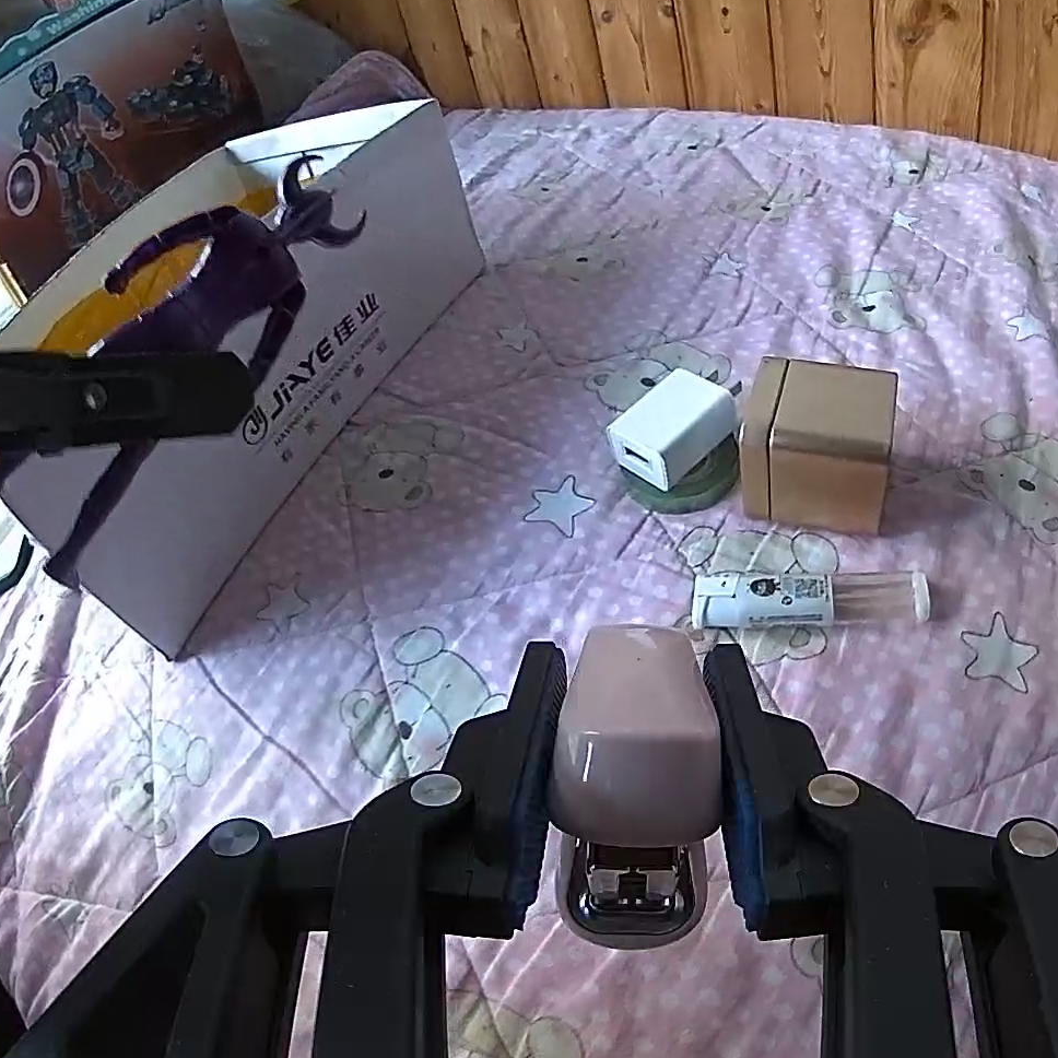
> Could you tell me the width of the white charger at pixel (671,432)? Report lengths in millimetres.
35 millimetres
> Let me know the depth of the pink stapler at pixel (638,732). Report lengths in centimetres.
8.6 centimetres
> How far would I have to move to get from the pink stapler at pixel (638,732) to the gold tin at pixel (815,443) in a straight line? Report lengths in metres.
0.148 metres
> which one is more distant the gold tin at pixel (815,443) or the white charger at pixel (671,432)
the white charger
